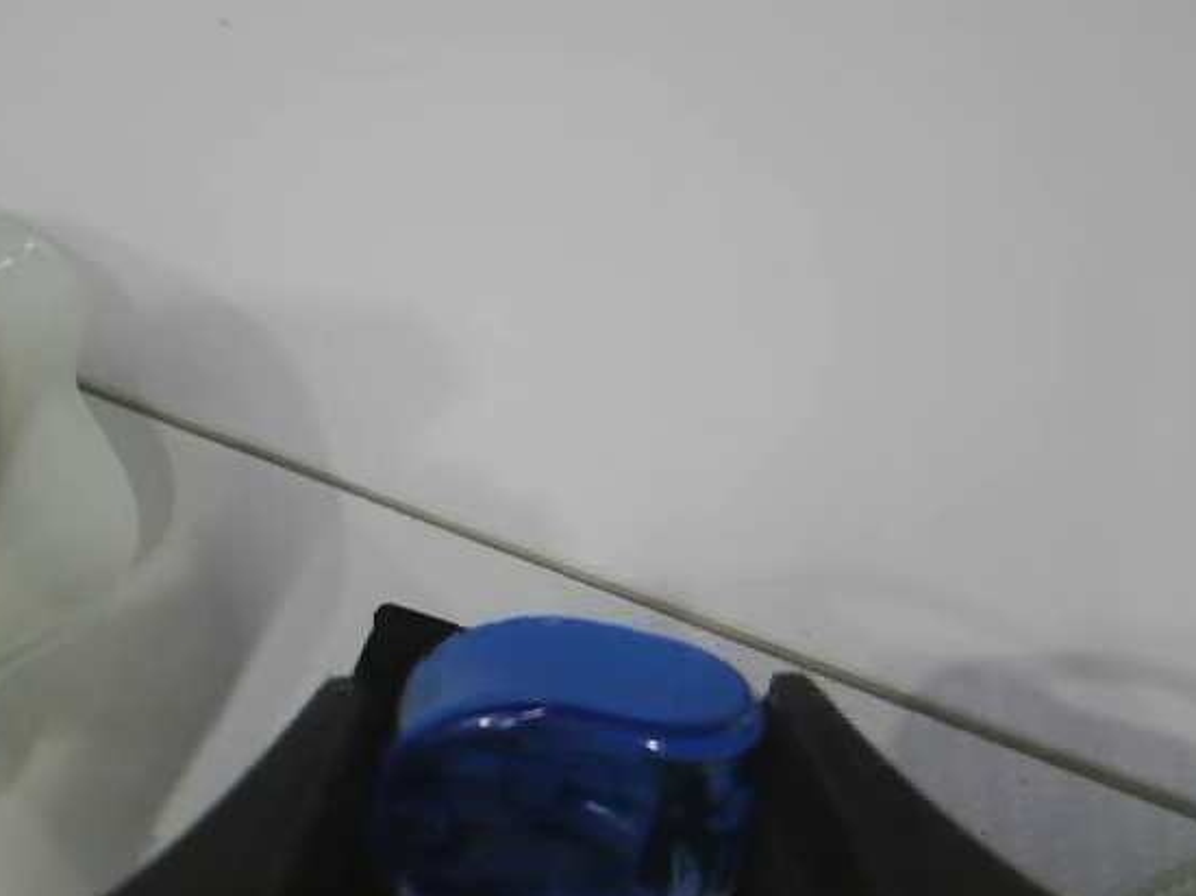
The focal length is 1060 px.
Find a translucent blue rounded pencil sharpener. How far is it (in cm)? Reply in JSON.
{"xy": [568, 794], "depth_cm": 10.3}
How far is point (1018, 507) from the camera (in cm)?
32.4
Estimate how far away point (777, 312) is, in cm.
35.1
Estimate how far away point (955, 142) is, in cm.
40.7
